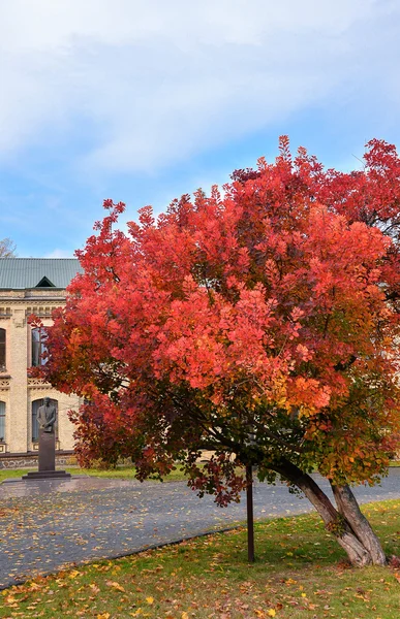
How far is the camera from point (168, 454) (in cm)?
794

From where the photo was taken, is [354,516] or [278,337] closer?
[278,337]

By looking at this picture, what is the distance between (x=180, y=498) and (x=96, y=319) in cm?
1202

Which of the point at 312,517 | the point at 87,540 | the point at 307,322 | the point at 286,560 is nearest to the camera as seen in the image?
the point at 307,322

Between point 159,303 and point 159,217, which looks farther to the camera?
point 159,217

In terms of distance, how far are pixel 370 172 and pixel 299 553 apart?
6147 mm

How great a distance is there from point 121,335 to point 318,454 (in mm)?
2843

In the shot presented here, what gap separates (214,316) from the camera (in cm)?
640

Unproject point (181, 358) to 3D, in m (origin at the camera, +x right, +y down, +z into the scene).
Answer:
(-0.18, 0.47, 6.14)

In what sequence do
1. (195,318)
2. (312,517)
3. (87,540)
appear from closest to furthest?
(195,318)
(87,540)
(312,517)

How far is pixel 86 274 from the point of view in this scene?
30.8 feet

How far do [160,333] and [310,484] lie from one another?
398cm

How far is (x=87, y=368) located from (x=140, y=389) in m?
1.16

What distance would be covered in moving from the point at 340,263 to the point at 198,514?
10.0m

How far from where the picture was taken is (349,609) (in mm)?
7004

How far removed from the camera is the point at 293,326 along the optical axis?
7035 mm

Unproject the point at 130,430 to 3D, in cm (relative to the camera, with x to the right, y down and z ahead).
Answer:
(-81, 142, 755)

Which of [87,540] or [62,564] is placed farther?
[87,540]

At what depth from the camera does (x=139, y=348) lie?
6766mm

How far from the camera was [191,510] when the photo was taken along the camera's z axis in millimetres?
15969

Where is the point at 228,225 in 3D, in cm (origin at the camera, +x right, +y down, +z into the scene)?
(32, -94, 721)

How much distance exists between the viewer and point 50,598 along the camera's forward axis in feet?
25.0

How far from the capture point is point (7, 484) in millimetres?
24750
